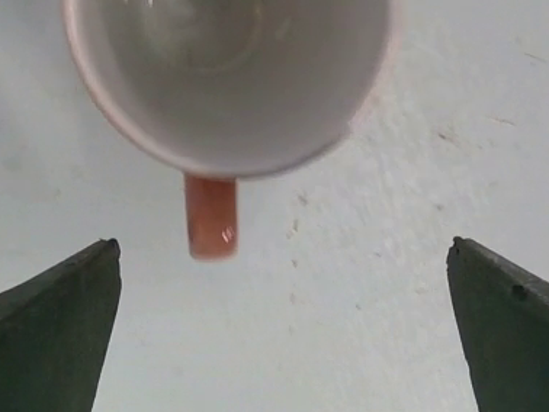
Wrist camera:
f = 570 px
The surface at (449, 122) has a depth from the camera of 22.3 centimeters.
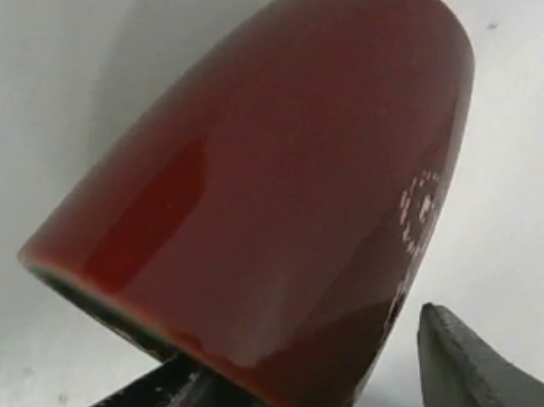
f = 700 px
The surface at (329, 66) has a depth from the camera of 12.7 centimeters.
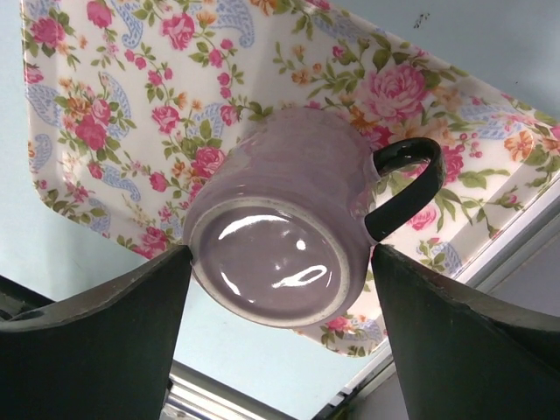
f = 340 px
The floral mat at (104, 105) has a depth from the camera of 22.4 centimeters.
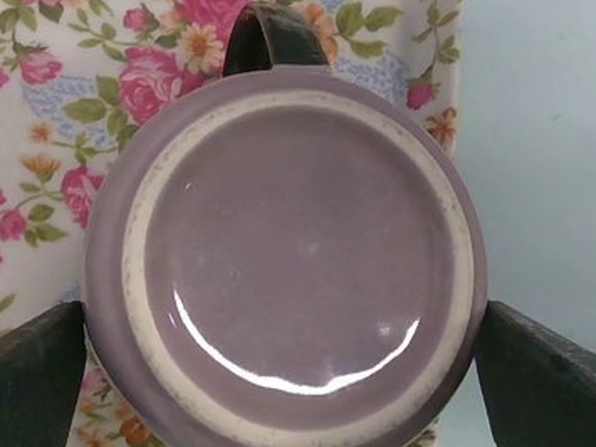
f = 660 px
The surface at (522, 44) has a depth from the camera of 25.9 centimeters.
